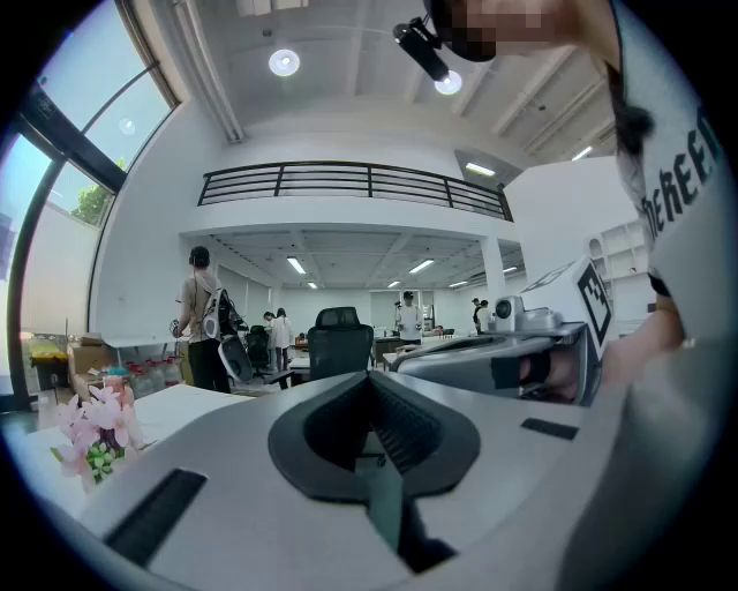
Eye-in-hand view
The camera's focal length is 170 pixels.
What distance separates point <242, 294> from the camera? Tell me briefly.
Estimated at 3.90 m.

What distance separates point <382, 229> from the camera? Tell me briefly.
Estimated at 2.44 m.

What distance separates point <358, 231> from the camera? Tell me briefly.
Estimated at 2.89 m.

What distance separates point <285, 217> from the camera? Tell me briefly.
Estimated at 2.11 m.

What distance separates point <509, 252> from the camera? Tell me briefly.
Estimated at 3.78 m.

What distance separates point <337, 163> from the camera? Tell me briefly.
Estimated at 2.50 m.

How far is point <476, 238> from where the picture was taken? Tell me briefly.
Its depth is about 2.74 m.

